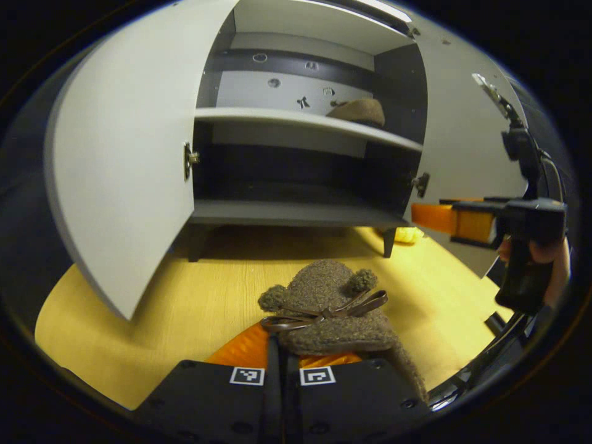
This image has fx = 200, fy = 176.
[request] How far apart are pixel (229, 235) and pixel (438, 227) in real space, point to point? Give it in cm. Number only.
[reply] 45.3
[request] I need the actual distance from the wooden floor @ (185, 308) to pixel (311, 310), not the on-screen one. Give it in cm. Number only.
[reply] 24.6
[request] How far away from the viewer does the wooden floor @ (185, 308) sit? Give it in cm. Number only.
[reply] 25.3
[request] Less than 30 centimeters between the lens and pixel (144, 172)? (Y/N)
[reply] Y
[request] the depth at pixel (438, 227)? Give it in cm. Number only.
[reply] 26.0
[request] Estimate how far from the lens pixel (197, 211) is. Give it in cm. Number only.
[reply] 30.8
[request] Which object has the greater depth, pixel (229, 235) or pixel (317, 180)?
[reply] pixel (317, 180)
